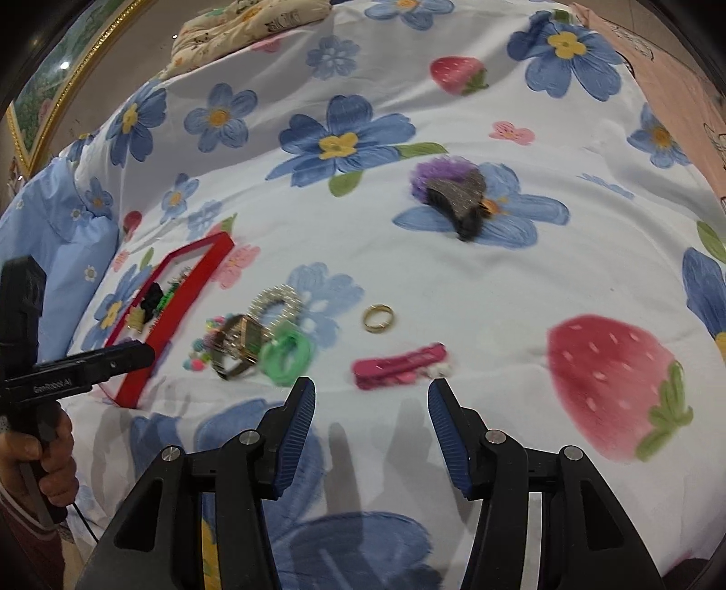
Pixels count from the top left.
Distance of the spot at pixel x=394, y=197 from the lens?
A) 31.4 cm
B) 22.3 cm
A
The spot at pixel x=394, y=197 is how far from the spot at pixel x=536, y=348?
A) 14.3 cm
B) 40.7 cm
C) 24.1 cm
C
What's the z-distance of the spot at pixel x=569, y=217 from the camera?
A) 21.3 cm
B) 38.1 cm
A
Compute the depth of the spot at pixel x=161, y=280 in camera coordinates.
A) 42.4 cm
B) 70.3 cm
A
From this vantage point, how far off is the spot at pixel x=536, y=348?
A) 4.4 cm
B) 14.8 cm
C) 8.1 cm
B
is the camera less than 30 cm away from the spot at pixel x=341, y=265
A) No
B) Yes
B
